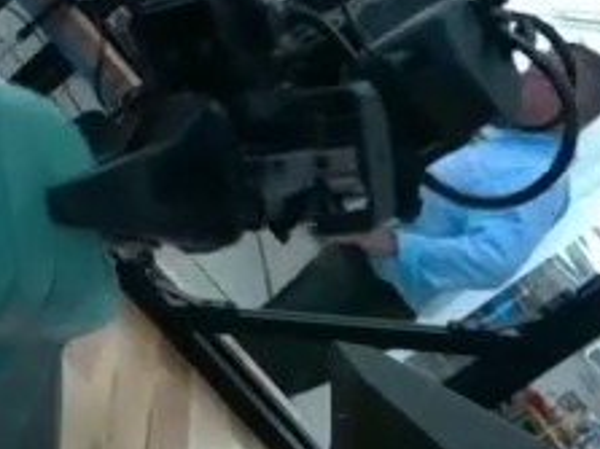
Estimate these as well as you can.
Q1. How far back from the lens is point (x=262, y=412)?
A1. 772 mm

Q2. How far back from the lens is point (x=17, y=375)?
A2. 88 mm

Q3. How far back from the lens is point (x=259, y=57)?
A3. 340 mm

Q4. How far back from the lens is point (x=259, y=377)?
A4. 793 mm

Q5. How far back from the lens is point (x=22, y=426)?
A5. 75 mm

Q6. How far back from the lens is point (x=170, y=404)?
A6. 626 mm

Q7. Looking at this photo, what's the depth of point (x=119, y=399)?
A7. 553 mm

